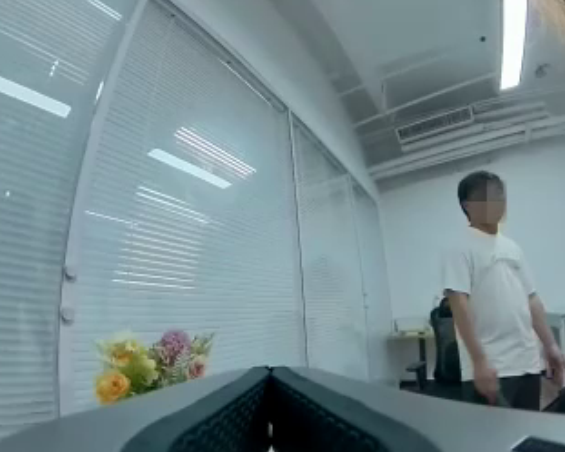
is pixel [426, 334] more distant from the lens than pixel [106, 40]
(yes/no) Yes
Next: pixel [44, 369] or pixel [44, 73], which is closer to the camera? Answer in a sentence. Of pixel [44, 73] and pixel [44, 369], the one nearer the lens is pixel [44, 369].
Where along the depth axis is pixel [302, 235], counting from the camera? Answer in a sentence. Seen from the camera, pixel [302, 235] lies at a depth of 146.5 cm.
